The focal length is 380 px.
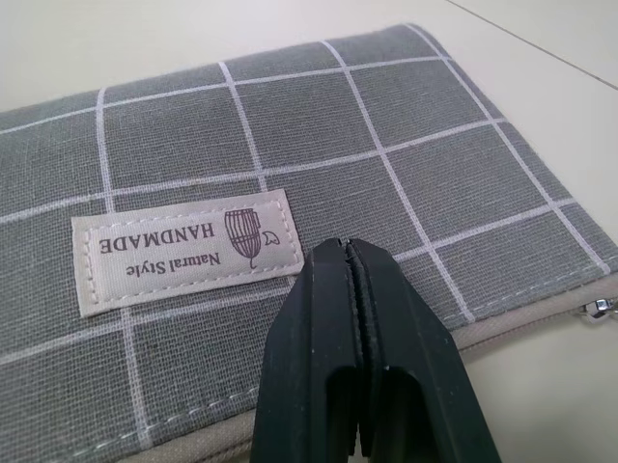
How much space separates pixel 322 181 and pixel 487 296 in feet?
0.177

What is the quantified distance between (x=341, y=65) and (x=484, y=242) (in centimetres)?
7.9

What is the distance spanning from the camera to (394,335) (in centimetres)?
6.3

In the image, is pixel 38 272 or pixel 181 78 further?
pixel 181 78

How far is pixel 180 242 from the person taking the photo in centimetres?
9.9

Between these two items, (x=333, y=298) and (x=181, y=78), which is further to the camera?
(x=181, y=78)

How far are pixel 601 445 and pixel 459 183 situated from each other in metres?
0.073

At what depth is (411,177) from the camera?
11.6cm

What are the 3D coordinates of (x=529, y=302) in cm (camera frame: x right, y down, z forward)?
(5.7, 1.8, 9.6)

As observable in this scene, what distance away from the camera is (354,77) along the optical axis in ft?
0.440

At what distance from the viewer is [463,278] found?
0.099m

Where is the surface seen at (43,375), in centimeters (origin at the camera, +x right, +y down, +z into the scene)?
(-5.6, 3.1, 8.1)

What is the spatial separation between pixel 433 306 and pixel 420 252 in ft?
0.051

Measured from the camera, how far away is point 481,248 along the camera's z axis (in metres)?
0.104

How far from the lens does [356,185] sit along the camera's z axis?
114 mm

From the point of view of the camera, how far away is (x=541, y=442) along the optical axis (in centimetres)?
8.8

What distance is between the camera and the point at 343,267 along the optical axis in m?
0.086

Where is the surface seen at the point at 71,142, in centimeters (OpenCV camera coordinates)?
(-7.0, -2.7, 11.3)

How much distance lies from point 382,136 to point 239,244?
0.193 feet

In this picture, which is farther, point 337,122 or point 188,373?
point 337,122

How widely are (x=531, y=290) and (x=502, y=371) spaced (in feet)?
0.072
